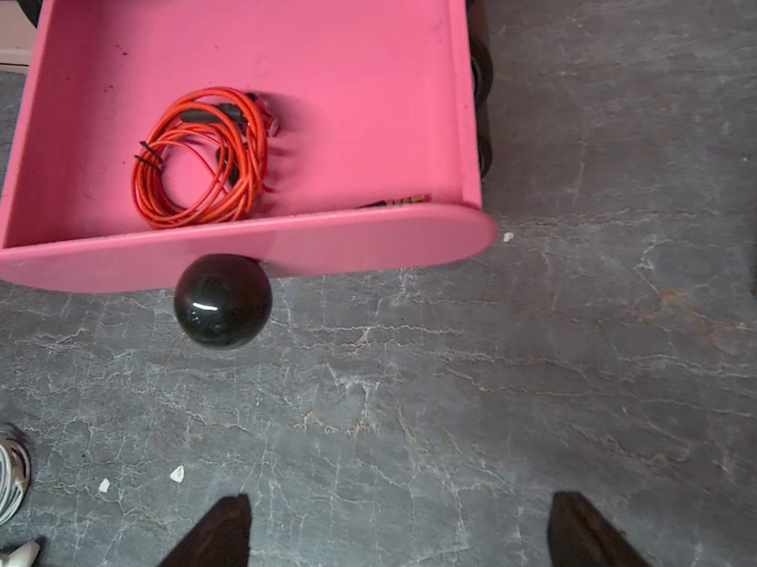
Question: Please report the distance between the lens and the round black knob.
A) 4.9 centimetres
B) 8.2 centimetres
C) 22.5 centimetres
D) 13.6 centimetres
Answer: D

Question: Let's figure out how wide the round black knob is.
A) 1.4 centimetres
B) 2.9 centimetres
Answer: B

